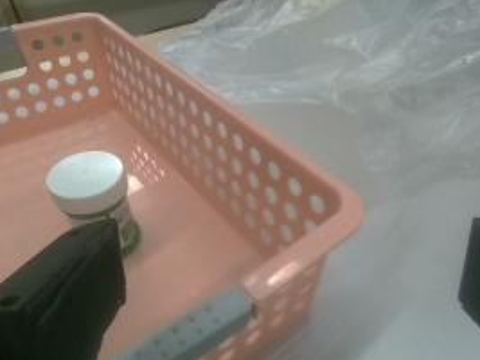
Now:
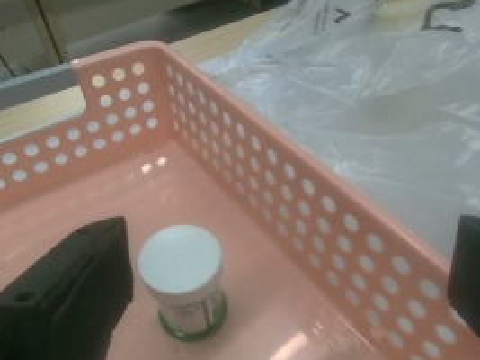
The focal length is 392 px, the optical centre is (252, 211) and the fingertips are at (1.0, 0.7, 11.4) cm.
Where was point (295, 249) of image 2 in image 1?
[207, 188]
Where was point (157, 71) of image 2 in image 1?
[96, 41]
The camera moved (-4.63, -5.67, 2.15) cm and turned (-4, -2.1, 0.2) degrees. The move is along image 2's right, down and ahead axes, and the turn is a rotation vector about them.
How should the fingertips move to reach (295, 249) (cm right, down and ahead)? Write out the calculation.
In image 1: (207, 188)
Lens distortion: small
Corrected for the turn = (207, 188) rotated by (4, 2.1, -0.2) degrees = (221, 161)
Parallax in y = 161 - 249 = -88 px
Pixels from centre = 161 - 211 = -50 px
Depth = (focal length * move down - pixels from centre * move ahead) / parallax = (392 * (-5.67) - (-50) * 2.15) / (-88) = (-2222.64 - (-107.5)) / (-88) = -2115.14 / (-88) = 24.0 cm
Right of the camera = (x - centre x) * depth / focal length = (295 - 252) * 24.0 / 392 = 2.6 cm
Down from the camera = (y - centre y) * depth / focal length = (249 - 211) * 24.0 / 392 = 2.3 cm
From the fingertips = (right, down, depth) - fingertips = (2.6, 2.3, 24.0) - (1.0, 0.7, 11.4) = (1.6, 1.6, 12.6) cm
Is that point where the fingertips would close? no
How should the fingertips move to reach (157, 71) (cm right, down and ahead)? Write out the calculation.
In image 1: (96, 41)
Lens distortion: small
Corrected for the turn = (96, 41) rotated by (4, 2.1, -0.2) degrees = (107, 11)
Parallax in y = 11 - 71 = -60 px
Pixels from centre = 11 - 211 = -200 px
Depth = (focal length * move down - pixels from centre * move ahead) / parallax = (392 * (-5.67) - (-200) * 2.15) / (-60) = (-2222.64 - (-430)) / (-60) = -1792.64 / (-60) = 29.9 cm
Right of the camera = (x - centre x) * depth / focal length = (157 - 252) * 29.9 / 392 = -7.2 cm
Down from the camera = (y - centre y) * depth / focal length = (71 - 211) * 29.9 / 392 = -10.7 cm
From the fingertips = (right, down, depth) - fingertips = (-7.2, -10.7, 29.9) - (1.0, 0.7, 11.4) = (-8.2, -11.4, 18.5) cm
Is that point where the fingertips would close? no
